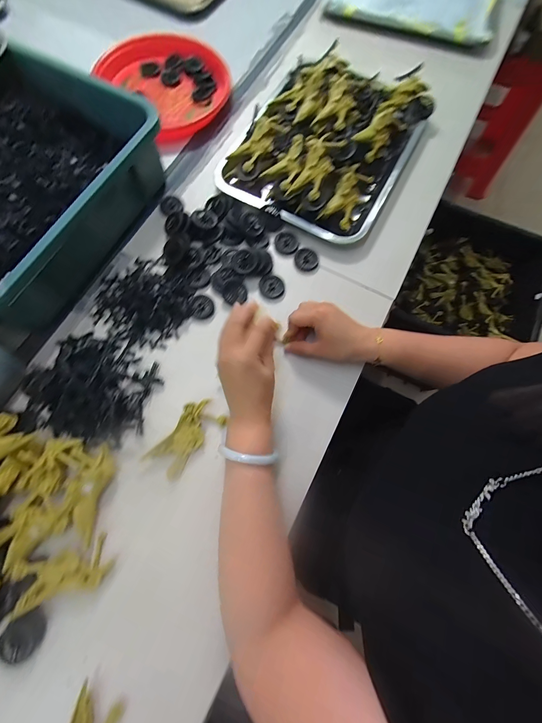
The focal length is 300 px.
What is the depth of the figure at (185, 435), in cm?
36.5
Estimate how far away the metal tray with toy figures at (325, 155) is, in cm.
49.7
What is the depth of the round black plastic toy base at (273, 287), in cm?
43.6
